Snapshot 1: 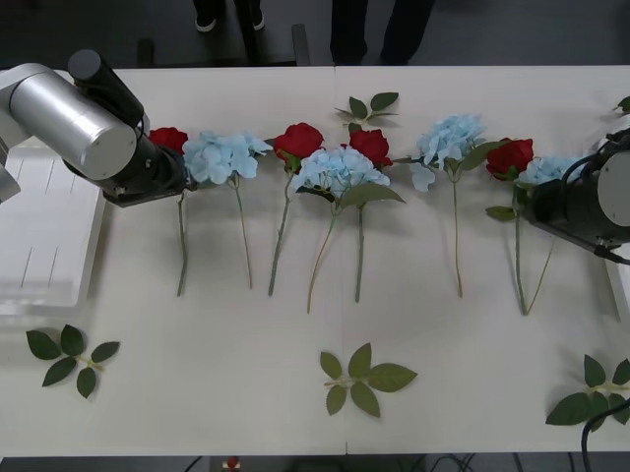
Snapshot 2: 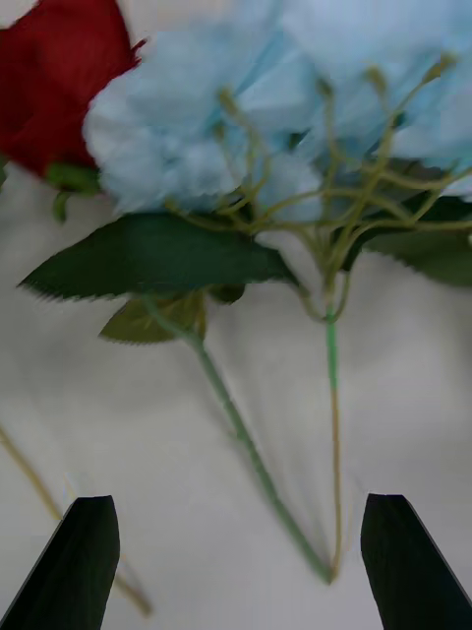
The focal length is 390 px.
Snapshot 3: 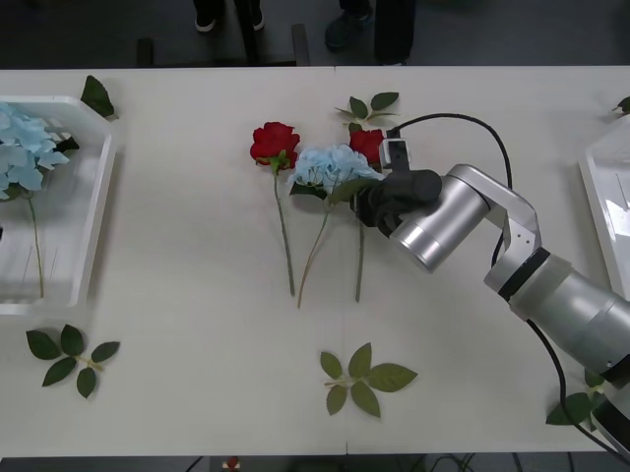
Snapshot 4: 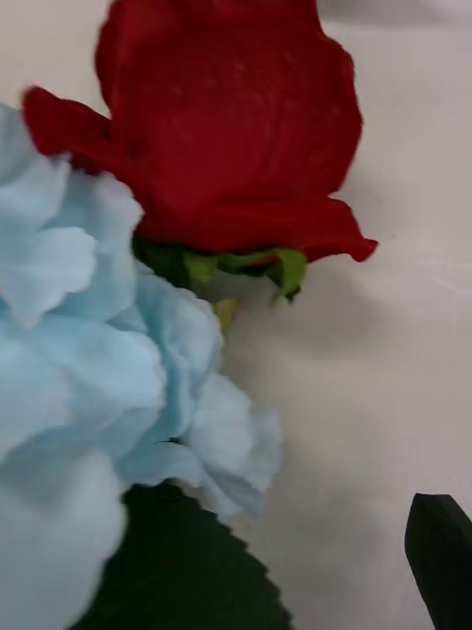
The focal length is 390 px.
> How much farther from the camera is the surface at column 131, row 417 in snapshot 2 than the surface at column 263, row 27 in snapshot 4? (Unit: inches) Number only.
5.4
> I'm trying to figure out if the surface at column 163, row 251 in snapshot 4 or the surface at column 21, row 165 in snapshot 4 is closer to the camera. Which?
surface at column 21, row 165 in snapshot 4
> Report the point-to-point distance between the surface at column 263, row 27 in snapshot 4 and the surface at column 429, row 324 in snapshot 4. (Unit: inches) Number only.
3.7
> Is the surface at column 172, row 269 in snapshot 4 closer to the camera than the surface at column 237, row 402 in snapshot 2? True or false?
True
